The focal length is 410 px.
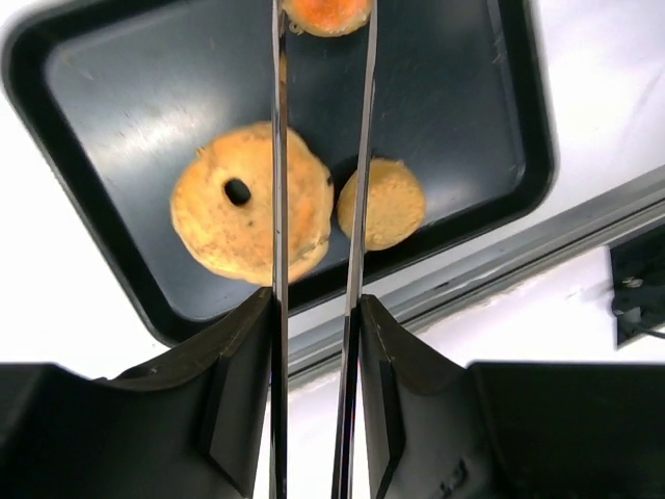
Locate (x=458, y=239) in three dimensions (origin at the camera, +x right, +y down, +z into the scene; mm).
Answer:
(102, -11, 329)

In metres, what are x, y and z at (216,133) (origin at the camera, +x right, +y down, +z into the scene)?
(-0.081, -0.084, 0.286)

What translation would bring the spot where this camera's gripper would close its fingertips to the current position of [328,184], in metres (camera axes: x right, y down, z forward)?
(0.004, -0.063, 0.124)

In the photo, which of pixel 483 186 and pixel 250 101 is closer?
pixel 250 101

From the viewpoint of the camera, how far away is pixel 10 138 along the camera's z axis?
262 mm

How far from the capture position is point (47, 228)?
11.11 inches

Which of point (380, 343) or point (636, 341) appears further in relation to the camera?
point (636, 341)

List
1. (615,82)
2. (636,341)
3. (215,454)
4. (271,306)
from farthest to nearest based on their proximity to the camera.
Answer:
(636,341) > (615,82) > (271,306) > (215,454)

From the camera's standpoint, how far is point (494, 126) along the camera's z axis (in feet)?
1.073

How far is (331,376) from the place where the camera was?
1.184ft

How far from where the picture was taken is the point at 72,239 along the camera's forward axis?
288 millimetres

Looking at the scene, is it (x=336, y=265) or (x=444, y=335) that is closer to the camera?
(x=336, y=265)

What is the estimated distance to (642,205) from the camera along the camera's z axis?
0.386 meters

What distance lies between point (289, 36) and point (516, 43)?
0.167m

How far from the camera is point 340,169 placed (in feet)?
1.022

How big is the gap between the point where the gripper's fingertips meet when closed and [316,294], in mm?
173

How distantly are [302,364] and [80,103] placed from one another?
0.258m

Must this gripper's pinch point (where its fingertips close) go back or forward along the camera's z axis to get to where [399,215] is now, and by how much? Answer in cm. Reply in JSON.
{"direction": "forward", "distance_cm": 14.4}

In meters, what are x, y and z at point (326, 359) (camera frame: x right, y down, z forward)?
(-0.005, 0.094, 0.362)

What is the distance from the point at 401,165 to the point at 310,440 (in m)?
0.260

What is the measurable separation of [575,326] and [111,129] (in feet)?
1.439

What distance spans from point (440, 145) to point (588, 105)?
0.137m

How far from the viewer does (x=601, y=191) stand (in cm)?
37.0

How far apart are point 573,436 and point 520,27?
0.337m

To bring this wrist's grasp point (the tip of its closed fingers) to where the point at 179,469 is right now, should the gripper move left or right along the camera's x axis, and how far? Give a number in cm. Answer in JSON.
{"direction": "left", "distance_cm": 1.8}

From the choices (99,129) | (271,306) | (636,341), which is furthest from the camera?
(636,341)

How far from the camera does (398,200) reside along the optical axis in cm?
28.9
